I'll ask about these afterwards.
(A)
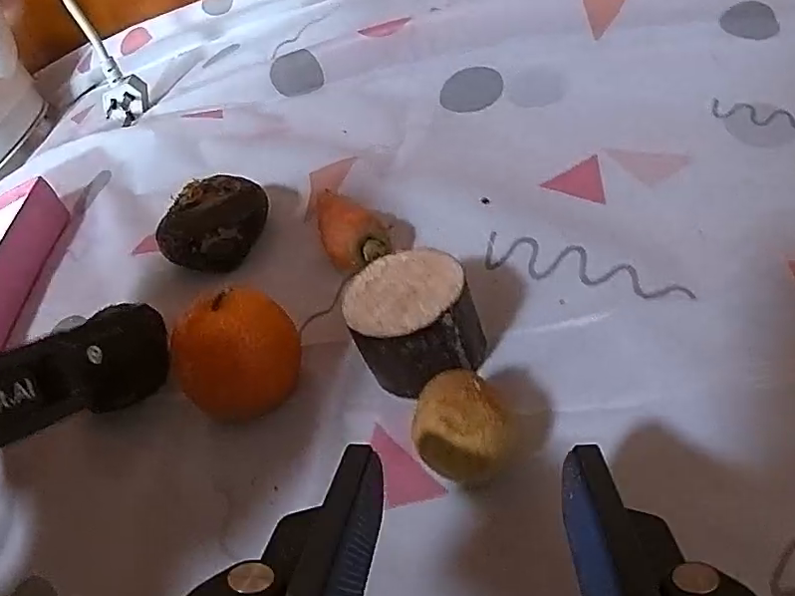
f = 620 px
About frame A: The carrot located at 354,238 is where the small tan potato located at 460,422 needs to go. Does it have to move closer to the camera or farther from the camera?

Farther

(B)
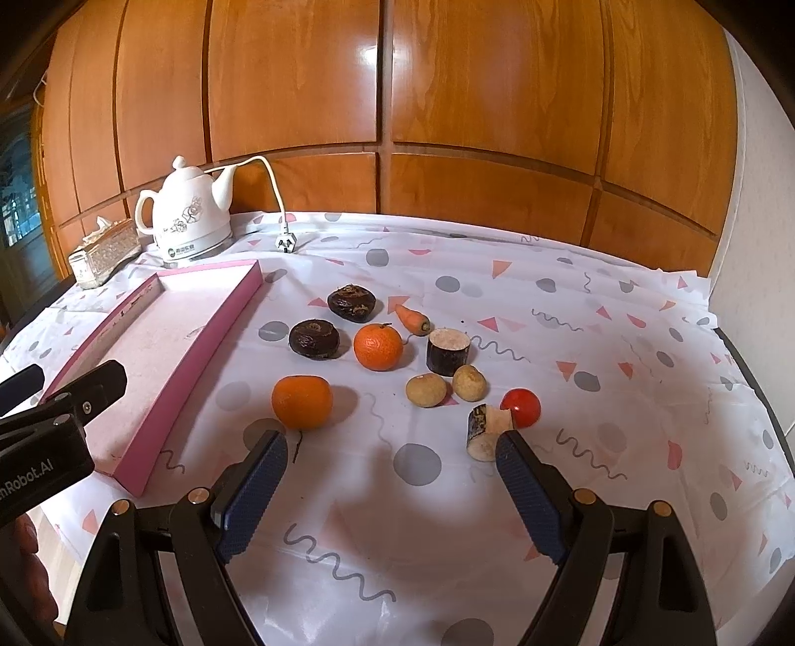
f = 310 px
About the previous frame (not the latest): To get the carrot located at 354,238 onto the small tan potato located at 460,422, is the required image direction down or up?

Down

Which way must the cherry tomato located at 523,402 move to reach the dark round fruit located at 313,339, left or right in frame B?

Left

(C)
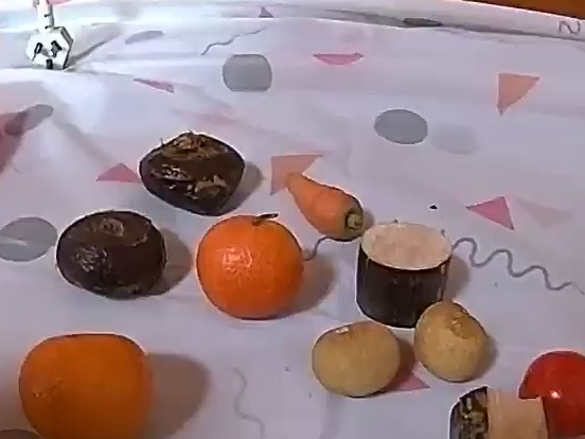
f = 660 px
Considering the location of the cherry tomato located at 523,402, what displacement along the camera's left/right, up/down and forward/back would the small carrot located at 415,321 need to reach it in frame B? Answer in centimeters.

Right by 7.0 cm, down by 6.3 cm, back by 8.5 cm

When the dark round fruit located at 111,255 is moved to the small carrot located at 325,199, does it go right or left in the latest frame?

Right

